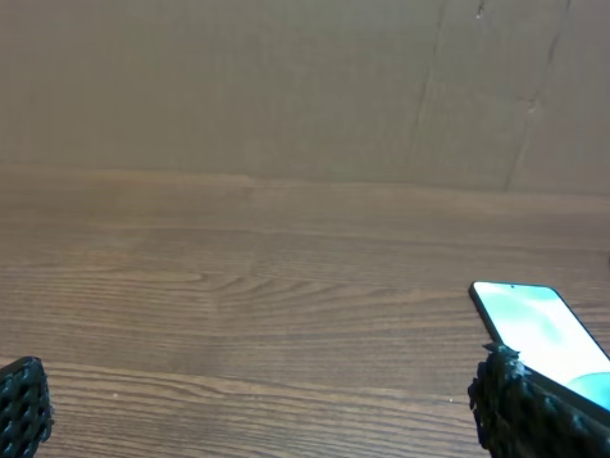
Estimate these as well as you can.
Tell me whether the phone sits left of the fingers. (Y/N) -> N
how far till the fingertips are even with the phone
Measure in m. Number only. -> 0.207
